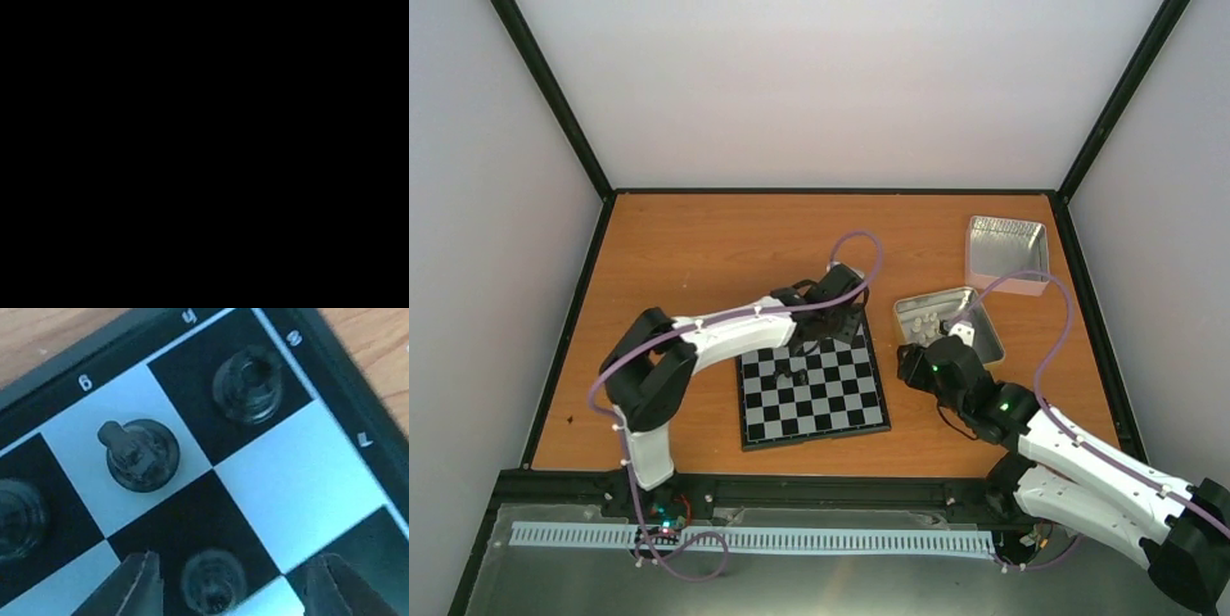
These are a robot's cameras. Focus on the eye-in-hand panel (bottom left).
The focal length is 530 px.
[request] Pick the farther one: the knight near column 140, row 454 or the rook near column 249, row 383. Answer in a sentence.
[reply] The farther one is the rook.
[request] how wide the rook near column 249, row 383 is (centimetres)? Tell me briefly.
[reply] Roughly 2 centimeters.
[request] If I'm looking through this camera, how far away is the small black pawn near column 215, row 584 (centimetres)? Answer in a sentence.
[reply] It's about 13 centimeters away.
